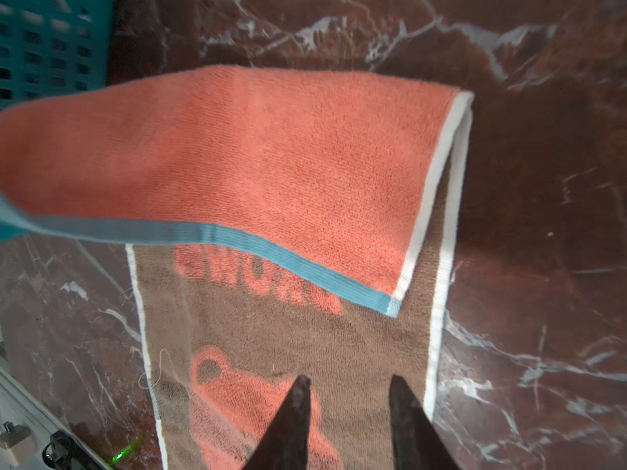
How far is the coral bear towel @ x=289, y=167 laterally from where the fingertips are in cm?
left: 3.0

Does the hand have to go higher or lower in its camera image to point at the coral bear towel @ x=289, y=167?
up

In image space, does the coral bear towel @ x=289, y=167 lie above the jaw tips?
yes

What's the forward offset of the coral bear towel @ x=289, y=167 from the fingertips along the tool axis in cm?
8.9

